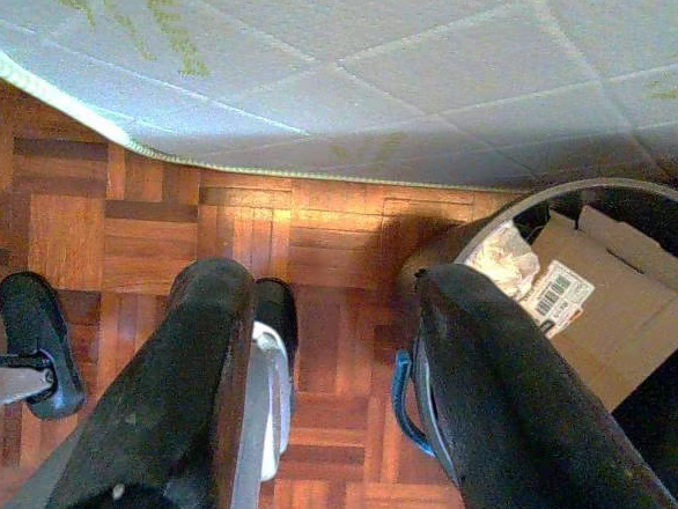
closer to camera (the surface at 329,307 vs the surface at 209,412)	The surface at 209,412.
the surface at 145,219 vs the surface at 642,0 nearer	The surface at 642,0.
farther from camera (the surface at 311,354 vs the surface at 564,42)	The surface at 311,354.
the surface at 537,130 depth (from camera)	34.9 centimetres.
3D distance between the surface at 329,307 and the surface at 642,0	52.6 centimetres.
